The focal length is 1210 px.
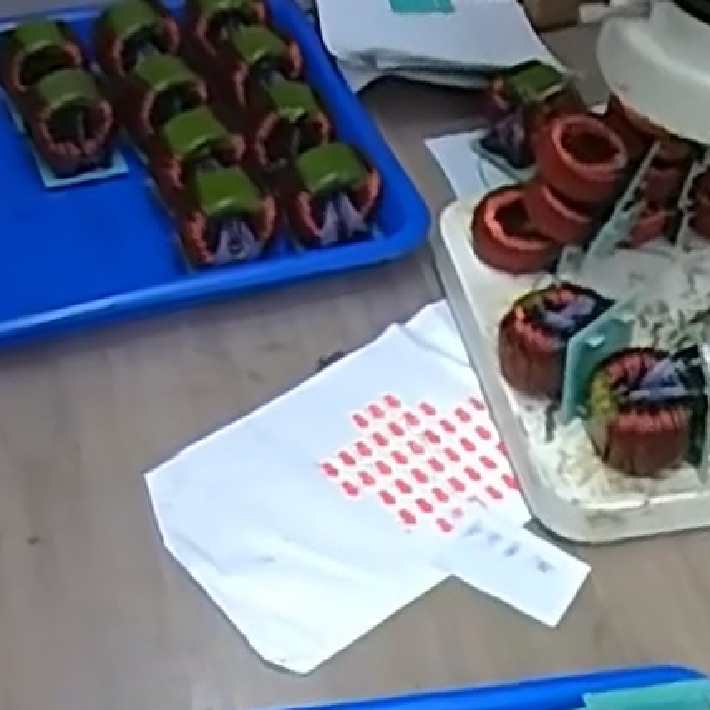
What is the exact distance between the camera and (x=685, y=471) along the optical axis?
0.504 meters

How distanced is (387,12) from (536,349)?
0.310m

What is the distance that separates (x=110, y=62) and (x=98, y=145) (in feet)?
0.189

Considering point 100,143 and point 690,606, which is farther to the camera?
point 100,143

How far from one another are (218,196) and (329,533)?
17.6cm

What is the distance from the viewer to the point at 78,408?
21.49 inches

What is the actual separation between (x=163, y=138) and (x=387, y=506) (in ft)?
0.738

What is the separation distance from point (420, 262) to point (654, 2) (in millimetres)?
196

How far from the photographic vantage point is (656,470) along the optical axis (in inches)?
19.69

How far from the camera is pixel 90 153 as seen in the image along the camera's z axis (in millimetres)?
651

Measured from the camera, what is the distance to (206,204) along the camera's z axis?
0.577m

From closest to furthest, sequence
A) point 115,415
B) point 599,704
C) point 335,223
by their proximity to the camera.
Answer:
point 599,704, point 115,415, point 335,223

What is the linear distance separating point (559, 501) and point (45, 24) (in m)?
0.389

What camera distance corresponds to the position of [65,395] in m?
0.552

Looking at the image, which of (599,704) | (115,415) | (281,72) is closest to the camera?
(599,704)

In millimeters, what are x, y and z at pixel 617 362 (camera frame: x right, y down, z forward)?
(108, 4, 505)

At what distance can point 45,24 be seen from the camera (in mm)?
670

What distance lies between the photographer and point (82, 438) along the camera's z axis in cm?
53.3

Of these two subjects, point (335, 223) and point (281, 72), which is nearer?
point (335, 223)

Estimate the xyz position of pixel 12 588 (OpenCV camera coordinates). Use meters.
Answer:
(-0.141, 0.096, 0.486)

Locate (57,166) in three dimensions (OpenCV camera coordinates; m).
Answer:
(-0.159, -0.100, 0.649)

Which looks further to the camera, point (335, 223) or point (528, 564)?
point (335, 223)

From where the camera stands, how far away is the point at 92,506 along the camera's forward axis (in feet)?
1.674
